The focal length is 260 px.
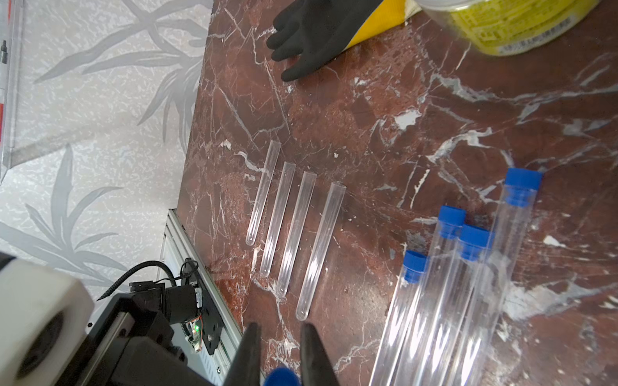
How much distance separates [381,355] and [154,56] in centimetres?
69.1

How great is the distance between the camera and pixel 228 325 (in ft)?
1.40

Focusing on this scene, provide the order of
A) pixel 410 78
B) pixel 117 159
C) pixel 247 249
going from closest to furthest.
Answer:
pixel 410 78
pixel 247 249
pixel 117 159

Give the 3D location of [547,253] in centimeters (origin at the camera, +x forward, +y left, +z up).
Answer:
(17.0, -13.5, -3.2)

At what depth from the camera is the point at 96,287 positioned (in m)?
0.67

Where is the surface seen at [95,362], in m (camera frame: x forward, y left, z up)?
(0.117, 0.103, -0.076)

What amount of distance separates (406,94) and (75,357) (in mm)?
270

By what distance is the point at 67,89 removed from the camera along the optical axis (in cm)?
49.4

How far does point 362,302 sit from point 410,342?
47 millimetres

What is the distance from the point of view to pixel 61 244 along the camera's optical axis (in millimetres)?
583

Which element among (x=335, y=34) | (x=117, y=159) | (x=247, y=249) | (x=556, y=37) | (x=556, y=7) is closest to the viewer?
(x=556, y=7)

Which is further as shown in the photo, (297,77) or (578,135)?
(297,77)

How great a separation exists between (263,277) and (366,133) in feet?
0.73

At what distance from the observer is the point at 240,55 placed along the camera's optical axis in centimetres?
44.9

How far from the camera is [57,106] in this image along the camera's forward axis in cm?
49.3

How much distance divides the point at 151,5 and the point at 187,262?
1.769 ft

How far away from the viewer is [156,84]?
0.59m

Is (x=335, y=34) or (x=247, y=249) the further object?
(x=247, y=249)

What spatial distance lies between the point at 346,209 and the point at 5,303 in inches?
9.42

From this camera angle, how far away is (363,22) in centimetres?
24.0

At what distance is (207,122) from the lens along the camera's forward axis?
21.41 inches

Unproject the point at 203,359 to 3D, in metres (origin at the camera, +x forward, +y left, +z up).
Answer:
(0.489, 0.203, -0.295)

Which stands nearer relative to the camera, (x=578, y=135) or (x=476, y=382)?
(x=578, y=135)
